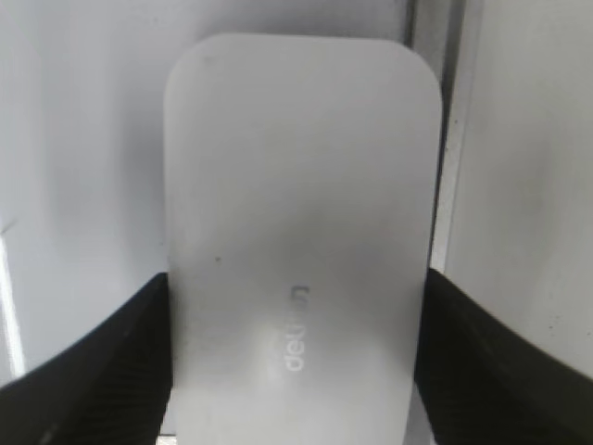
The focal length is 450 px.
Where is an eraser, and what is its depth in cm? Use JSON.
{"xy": [301, 223], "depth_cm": 10.0}
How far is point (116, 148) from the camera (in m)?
0.13
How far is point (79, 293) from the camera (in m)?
0.14
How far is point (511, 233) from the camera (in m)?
0.14
